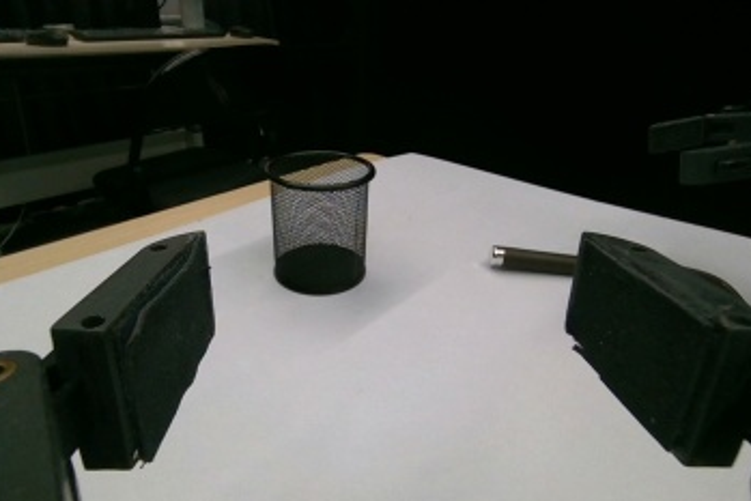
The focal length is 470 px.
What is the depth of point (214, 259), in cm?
44.4
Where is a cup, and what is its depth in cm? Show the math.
Position in the image: (308, 259)
Endpoints: (319, 151), (319, 293)
Apparent span = 293 − 151 = 142 px
Physical span ≈ 12.6 cm
Distance from the camera = focal length × physical span / apparent span = 470 × 12.6 / 142 = 41.7 cm
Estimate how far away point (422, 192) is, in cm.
62.0
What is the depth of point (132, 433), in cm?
7.4
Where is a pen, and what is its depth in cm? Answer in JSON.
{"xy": [511, 259], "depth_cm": 43.4}
